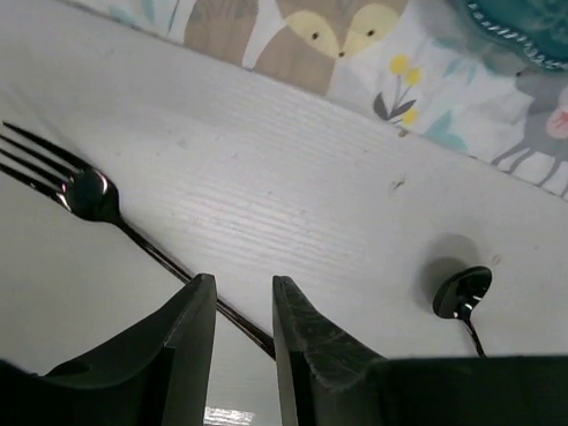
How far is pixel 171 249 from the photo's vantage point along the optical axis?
0.721ft

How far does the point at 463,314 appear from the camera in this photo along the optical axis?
273 mm

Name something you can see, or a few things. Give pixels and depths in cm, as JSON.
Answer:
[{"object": "fork", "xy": [76, 186], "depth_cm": 19.4}]

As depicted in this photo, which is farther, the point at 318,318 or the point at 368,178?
the point at 368,178

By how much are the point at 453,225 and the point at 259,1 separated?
156 millimetres

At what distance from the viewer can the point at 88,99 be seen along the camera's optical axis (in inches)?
7.16

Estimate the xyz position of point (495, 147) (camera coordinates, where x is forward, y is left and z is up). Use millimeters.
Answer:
(238, -108, 34)

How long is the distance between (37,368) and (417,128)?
232 millimetres

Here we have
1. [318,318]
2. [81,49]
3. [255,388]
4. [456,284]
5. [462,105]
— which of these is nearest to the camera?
[318,318]

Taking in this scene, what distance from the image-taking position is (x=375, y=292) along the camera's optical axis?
263 millimetres

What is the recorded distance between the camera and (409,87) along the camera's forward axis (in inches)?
8.39

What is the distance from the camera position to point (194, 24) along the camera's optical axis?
0.180 m

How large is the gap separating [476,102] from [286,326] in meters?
0.176

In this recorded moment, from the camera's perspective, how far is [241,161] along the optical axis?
20.9cm

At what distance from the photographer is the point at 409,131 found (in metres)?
0.224

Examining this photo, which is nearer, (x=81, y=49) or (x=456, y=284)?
(x=81, y=49)

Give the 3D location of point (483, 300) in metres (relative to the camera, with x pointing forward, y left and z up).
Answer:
(0.287, -0.125, -0.055)

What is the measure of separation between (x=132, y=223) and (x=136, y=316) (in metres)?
0.055
